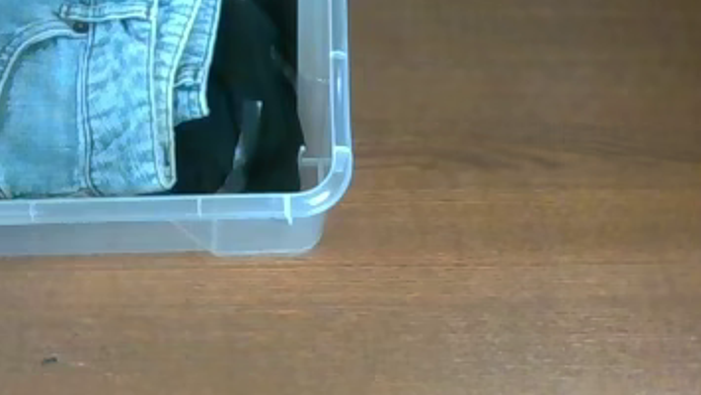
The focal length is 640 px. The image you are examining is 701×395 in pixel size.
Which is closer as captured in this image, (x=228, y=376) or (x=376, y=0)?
(x=228, y=376)

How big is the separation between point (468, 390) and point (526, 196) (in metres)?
0.145

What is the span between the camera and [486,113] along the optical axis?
0.487m

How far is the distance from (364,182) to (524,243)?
122mm

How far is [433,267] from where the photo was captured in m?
0.441

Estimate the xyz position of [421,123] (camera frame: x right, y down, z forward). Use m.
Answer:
(0.054, -0.055, 0.484)

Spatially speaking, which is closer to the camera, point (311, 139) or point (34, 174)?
point (34, 174)

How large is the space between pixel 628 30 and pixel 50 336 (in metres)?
0.490

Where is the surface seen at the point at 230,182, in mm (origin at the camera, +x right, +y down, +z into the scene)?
(-72, -9, 392)

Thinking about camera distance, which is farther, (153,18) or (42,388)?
(42,388)

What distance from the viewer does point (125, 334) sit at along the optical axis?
42.2 cm

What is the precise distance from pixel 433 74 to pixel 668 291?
23.4cm

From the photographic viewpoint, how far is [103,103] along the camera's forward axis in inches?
13.70

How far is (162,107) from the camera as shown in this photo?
35.1 cm

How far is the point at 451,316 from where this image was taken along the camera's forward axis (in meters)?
0.429

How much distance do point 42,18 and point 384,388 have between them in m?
0.301

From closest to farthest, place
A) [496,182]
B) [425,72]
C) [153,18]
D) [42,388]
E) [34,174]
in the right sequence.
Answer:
[34,174] < [153,18] < [42,388] < [496,182] < [425,72]

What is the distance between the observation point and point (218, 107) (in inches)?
14.95

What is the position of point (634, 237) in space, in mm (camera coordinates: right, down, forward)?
(204, 29, 452)

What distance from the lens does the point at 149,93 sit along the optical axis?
0.352 m

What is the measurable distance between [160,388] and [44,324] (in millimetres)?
90

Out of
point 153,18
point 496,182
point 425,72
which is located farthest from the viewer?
point 425,72

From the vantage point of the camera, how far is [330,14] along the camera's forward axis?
1.140 ft
